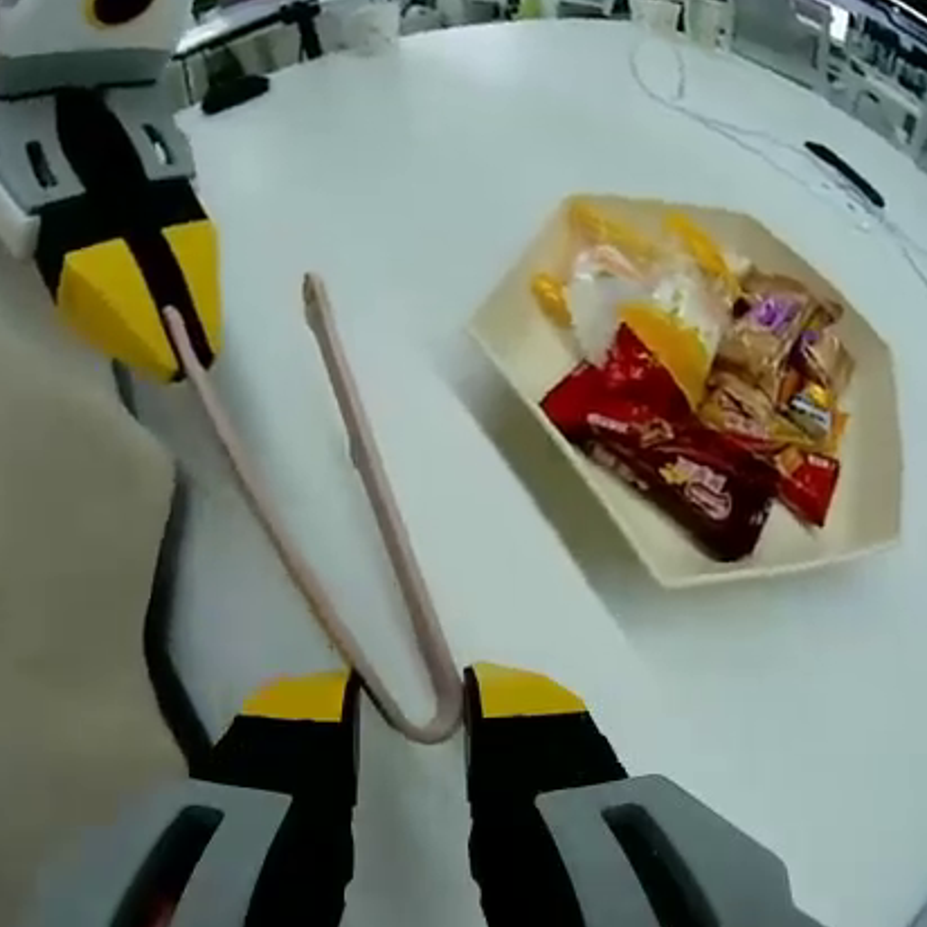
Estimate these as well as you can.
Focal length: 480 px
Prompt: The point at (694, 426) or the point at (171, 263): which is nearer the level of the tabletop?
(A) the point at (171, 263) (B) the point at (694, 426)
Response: B

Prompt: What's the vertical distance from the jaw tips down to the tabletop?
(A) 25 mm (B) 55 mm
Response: A

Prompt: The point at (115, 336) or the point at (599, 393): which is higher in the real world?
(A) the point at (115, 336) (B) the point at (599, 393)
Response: A

